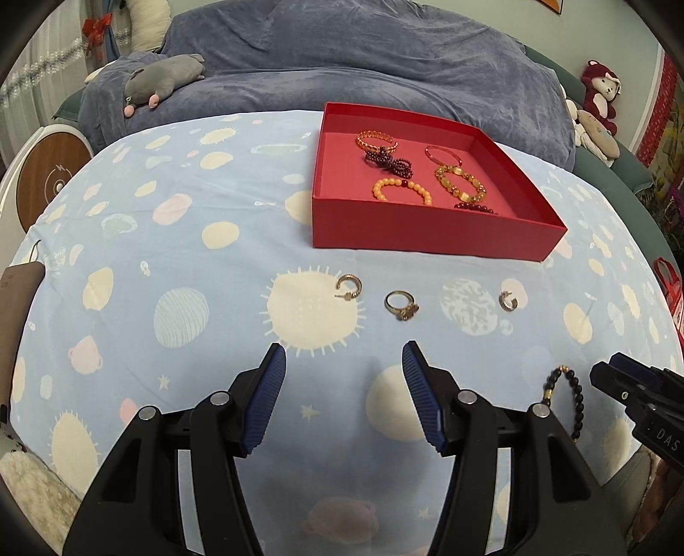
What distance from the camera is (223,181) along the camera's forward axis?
258mm

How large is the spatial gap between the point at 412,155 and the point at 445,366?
283 mm

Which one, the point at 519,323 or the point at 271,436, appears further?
the point at 519,323

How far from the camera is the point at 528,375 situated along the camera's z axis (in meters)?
0.151

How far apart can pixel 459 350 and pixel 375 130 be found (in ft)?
1.055

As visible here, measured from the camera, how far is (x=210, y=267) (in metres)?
0.186

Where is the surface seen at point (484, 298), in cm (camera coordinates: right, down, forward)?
(11.5, 1.7, 19.0)

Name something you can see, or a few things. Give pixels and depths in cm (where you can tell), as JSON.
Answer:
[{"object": "gold hoop earring", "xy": [350, 288]}, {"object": "gold ring", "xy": [401, 304]}, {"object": "red tray", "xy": [428, 239], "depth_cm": 19.9}, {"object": "grey plush toy", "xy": [162, 81]}, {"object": "blue-covered sofa", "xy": [342, 64], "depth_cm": 89.4}, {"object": "black bead bracelet", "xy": [564, 401]}]

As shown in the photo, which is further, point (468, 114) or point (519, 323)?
point (468, 114)

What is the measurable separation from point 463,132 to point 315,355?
1.271ft

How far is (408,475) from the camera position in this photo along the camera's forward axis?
0.113 m

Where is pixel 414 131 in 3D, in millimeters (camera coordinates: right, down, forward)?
(107, -220, 341)

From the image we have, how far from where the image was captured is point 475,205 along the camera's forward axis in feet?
0.839

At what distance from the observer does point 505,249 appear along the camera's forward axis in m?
0.207

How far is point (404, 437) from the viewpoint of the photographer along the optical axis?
12.7 cm

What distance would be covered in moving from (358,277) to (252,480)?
153mm

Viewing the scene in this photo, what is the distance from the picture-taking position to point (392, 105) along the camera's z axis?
0.732m

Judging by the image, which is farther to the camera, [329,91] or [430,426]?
[329,91]
